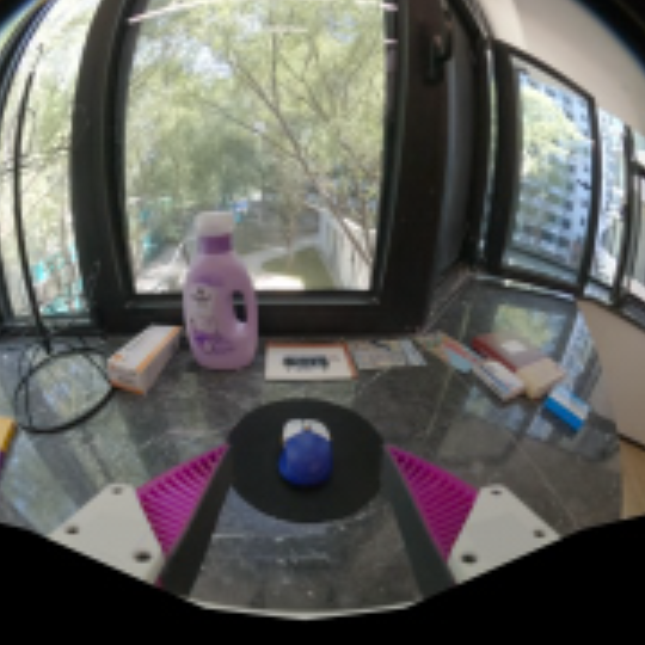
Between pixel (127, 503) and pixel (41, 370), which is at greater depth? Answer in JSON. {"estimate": "pixel (41, 370)"}
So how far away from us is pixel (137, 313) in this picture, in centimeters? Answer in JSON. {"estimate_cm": 57.8}
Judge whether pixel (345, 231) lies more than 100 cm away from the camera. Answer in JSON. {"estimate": false}
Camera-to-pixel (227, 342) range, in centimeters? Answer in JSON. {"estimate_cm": 51.6}
